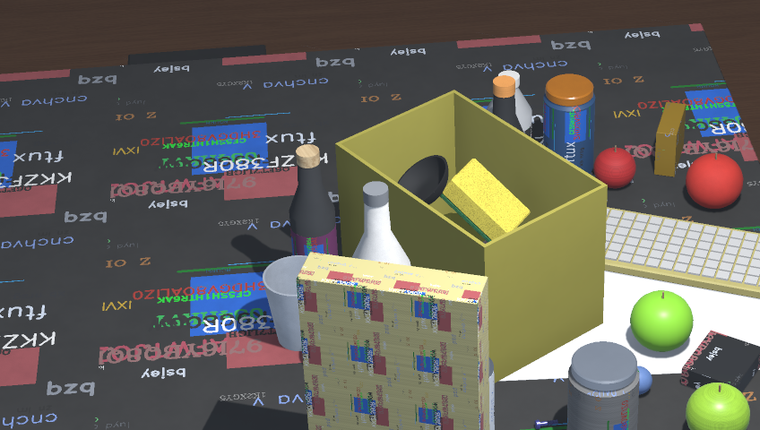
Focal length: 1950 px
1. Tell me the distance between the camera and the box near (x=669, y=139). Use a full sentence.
The box near (x=669, y=139) has a depth from the camera of 2.78 meters.
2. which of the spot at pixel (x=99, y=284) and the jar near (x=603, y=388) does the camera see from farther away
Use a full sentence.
As for the spot at pixel (x=99, y=284) and the jar near (x=603, y=388), the farther away is the spot at pixel (x=99, y=284).
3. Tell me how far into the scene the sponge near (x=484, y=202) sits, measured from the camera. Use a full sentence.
Relative to the camera, the sponge near (x=484, y=202) sits at a depth of 2.50 meters.
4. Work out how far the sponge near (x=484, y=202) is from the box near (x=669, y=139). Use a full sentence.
The distance from the sponge near (x=484, y=202) to the box near (x=669, y=139) is 0.41 meters.
